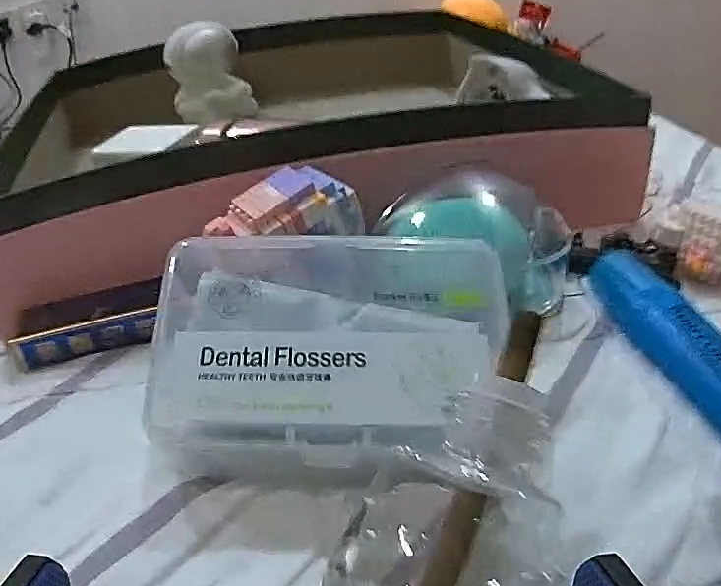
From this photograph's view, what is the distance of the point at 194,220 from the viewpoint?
20.6 cm

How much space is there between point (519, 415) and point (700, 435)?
0.080 m

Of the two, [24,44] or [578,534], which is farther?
[24,44]

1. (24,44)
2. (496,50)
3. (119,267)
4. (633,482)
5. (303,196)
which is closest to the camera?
(633,482)

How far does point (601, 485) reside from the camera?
0.144m

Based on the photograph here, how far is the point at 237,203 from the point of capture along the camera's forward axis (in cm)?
18.5

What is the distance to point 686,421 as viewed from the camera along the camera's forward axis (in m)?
0.160

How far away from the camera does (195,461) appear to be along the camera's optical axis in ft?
0.497

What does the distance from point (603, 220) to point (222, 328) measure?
7.33 inches

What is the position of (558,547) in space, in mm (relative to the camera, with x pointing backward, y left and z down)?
(-130, -48, 59)

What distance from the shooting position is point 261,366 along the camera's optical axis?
139 millimetres

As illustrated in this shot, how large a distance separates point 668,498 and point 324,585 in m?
0.092

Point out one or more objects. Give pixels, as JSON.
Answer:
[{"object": "clear plastic jar", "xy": [454, 564]}, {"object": "clear dome", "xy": [464, 230]}]

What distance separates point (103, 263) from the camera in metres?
0.204

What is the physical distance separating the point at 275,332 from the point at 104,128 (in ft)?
1.021

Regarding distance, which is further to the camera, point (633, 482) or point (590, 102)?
point (590, 102)

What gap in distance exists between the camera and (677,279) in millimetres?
218

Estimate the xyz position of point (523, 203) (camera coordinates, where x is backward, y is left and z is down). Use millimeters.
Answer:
(-203, -56, -32)
